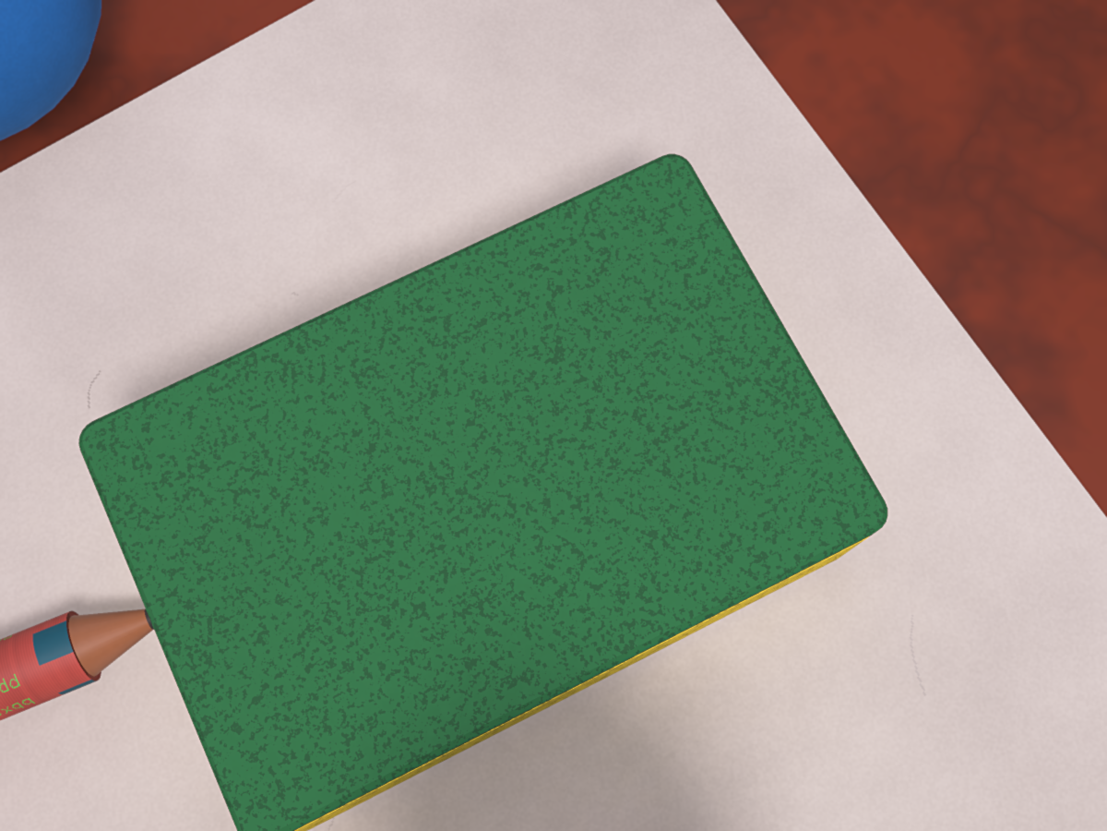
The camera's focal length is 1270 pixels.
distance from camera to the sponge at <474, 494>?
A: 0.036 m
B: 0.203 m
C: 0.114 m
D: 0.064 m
B
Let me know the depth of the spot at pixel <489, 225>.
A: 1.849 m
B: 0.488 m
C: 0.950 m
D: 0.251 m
D
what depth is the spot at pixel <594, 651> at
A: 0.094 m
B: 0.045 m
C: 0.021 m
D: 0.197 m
D
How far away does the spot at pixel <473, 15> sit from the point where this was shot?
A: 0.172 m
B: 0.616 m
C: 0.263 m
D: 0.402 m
C
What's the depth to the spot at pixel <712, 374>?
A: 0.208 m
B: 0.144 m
A
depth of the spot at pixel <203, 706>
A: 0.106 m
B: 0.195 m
B
